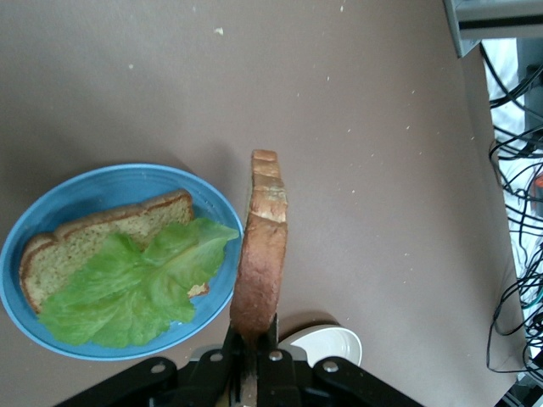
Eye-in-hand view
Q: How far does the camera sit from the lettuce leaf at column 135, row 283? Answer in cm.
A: Somewhere near 28.4 cm.
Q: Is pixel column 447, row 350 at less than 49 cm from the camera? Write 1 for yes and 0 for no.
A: 0
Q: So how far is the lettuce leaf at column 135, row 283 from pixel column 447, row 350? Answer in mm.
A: Around 728 mm, point to point.
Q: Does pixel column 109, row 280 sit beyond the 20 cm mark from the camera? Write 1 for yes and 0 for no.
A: 1
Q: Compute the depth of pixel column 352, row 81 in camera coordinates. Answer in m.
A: The camera is 0.348 m from pixel column 352, row 81.
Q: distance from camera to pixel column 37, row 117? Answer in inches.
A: Roughly 9.4 in from the viewpoint.
